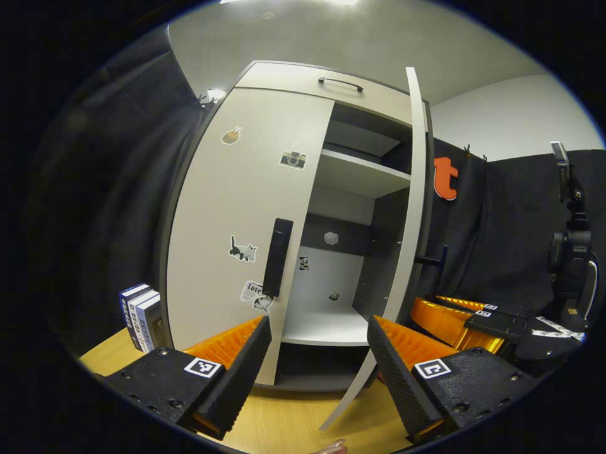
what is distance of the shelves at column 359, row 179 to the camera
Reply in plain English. The camera sees the shelves at column 359, row 179 at a depth of 50.5 centimeters.
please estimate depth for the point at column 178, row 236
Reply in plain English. From where the picture was taken, the point at column 178, row 236 is about 33.4 centimeters away.
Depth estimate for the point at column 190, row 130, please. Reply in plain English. The camera sees the point at column 190, row 130 at a depth of 87.3 centimeters.
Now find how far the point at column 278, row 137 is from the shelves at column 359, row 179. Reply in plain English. Going straight from the shelves at column 359, row 179 to the point at column 278, row 137 covers 25.5 centimeters.
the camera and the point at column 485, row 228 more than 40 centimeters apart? yep
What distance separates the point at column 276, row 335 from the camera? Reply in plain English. The point at column 276, row 335 lies at roughly 34.1 centimeters from the camera.
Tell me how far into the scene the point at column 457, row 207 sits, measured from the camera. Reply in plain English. From where the picture was taken, the point at column 457, row 207 is about 81.0 centimeters away.
